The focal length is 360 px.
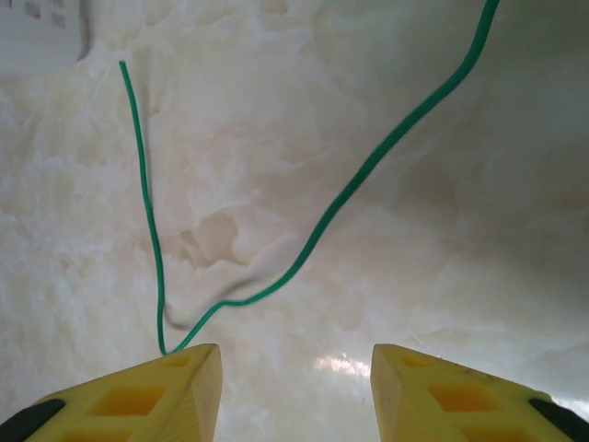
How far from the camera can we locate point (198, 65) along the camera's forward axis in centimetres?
17.2

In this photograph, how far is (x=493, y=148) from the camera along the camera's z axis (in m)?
0.11

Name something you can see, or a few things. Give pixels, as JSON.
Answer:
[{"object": "green cable", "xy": [304, 250]}]

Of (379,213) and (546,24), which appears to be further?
(379,213)

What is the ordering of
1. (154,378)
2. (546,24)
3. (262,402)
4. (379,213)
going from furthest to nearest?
(262,402) → (379,213) → (546,24) → (154,378)

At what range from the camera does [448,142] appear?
121 millimetres

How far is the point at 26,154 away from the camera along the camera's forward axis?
0.27 m

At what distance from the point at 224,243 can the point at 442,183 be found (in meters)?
0.10

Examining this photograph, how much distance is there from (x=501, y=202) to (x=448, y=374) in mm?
66

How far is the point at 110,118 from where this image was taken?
0.21m

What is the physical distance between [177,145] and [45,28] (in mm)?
91

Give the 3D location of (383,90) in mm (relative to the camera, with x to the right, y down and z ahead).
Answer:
(32, -48, 129)

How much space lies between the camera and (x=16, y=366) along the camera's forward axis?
0.33 m

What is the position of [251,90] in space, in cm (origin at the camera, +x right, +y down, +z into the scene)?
(-1.9, -5.9, 15.8)

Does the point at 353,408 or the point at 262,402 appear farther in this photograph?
the point at 262,402

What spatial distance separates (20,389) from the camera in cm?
32.9

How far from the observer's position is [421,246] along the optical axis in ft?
0.42
